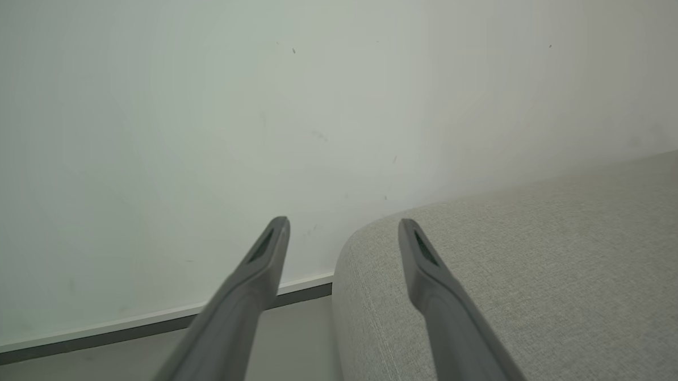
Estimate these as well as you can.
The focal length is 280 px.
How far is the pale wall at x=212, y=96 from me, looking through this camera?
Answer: about 529 millimetres
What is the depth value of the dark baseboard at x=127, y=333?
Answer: about 675 millimetres
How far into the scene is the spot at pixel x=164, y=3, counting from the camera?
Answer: about 468 millimetres
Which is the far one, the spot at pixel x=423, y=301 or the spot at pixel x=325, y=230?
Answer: the spot at pixel x=325, y=230
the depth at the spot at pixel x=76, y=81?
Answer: about 484 millimetres
